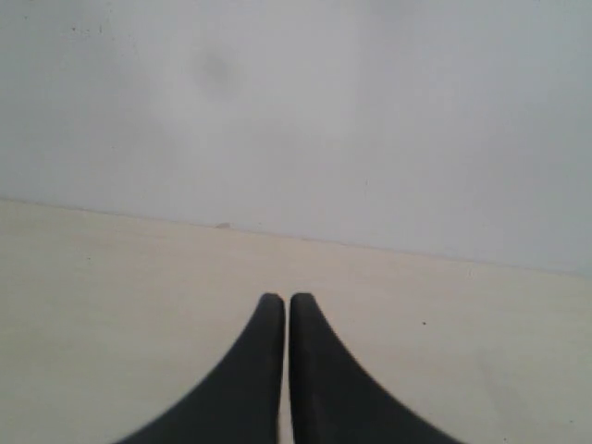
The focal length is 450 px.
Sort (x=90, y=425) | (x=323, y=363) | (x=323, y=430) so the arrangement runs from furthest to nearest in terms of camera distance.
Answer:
(x=90, y=425) > (x=323, y=363) > (x=323, y=430)

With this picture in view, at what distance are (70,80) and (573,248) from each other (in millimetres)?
743

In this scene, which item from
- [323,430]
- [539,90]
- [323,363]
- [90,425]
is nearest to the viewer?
[323,430]

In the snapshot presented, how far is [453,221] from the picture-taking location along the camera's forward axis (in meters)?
0.633

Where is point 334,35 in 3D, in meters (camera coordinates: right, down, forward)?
(0.049, -0.207, 0.568)

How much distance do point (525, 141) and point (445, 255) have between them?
0.187 metres

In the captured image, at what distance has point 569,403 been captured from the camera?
1.324 feet

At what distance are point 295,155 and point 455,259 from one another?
10.74 inches

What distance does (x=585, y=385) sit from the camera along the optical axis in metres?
0.428

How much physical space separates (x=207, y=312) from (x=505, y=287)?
379 millimetres

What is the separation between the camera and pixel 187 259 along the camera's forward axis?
60.8 centimetres

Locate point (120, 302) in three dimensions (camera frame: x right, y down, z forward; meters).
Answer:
(-0.193, 0.111, 0.510)

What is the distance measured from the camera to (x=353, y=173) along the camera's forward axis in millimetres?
634

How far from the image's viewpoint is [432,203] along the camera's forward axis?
630mm

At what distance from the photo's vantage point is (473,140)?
1.923 feet

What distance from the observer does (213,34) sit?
60.1cm

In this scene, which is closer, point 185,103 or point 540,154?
point 540,154

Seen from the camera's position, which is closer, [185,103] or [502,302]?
[502,302]

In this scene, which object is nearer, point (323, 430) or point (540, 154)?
point (323, 430)

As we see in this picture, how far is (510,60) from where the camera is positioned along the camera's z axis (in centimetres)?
54.3

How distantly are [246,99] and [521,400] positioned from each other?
0.467m

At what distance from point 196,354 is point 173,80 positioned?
38.2cm

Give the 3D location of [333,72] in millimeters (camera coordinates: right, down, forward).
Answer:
(50, -167, 586)
